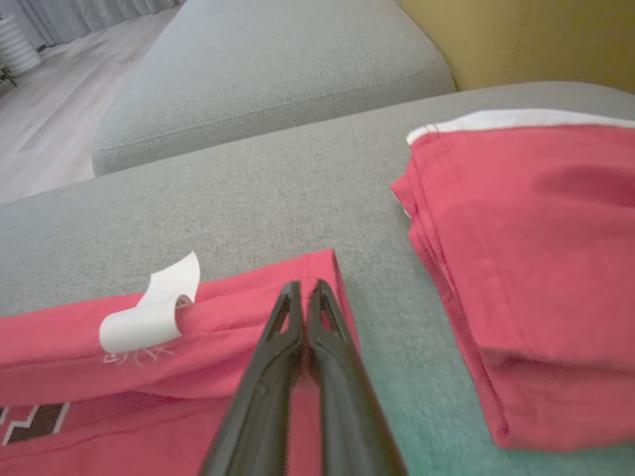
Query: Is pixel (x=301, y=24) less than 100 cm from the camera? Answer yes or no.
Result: Yes.
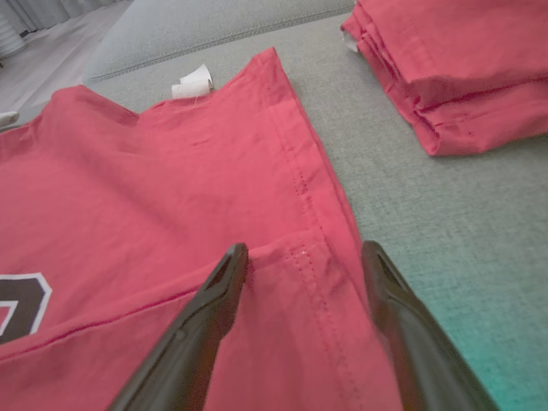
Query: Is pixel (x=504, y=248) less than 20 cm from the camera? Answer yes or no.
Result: Yes.
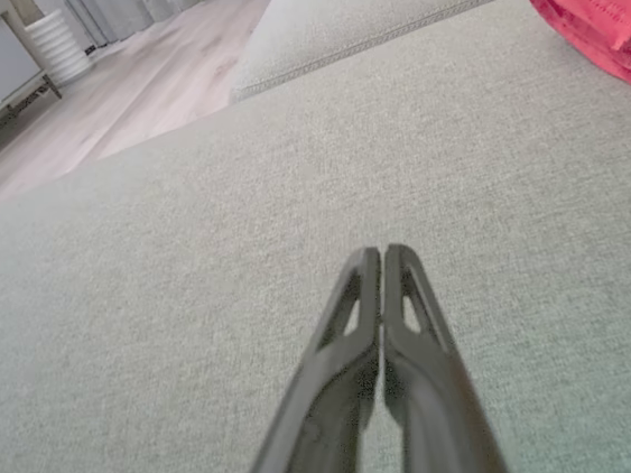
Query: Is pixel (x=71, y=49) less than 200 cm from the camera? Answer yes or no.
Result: No.
